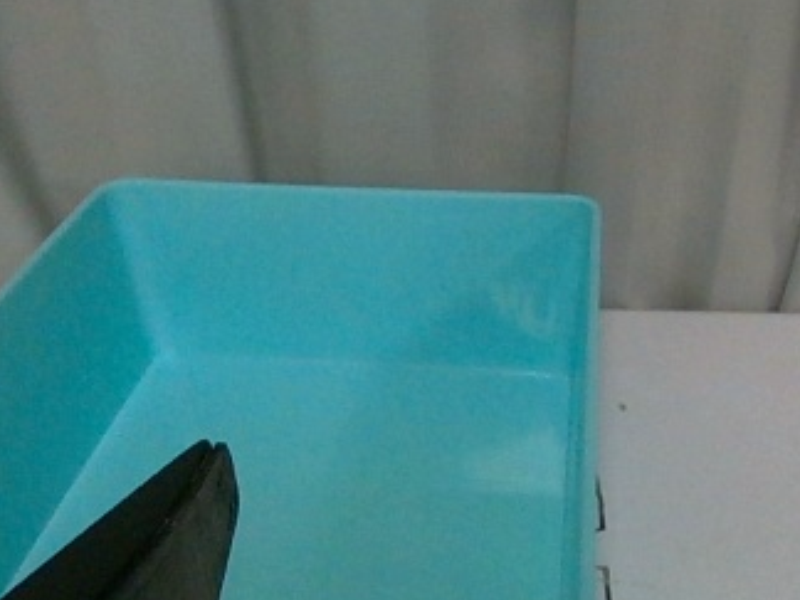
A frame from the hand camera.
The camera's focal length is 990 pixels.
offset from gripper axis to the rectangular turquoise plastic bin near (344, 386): 101 millimetres left, 245 millimetres down
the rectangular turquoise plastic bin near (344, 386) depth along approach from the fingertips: 320 millimetres
